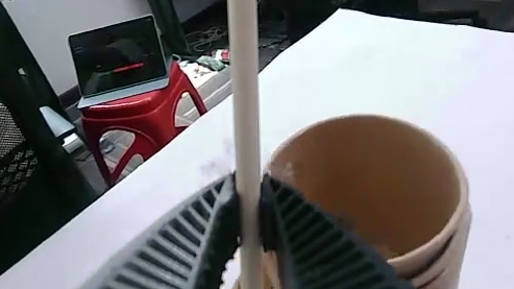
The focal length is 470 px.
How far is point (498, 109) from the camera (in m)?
0.429
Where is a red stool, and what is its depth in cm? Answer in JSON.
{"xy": [147, 115], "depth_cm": 105.2}
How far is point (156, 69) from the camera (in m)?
1.119
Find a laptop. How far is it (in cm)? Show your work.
Position in the image: (119, 71)
Edge pixels: (76, 71), (162, 50)
Size in the image = sqrt((162 - 76)^2 + (71 - 50)^2) = 89 px
Physical size: about 20.9 cm
Distance = focal length * physical size / size in the image = 470 * 20.9 / 89 = 110.4 cm
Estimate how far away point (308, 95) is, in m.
0.506
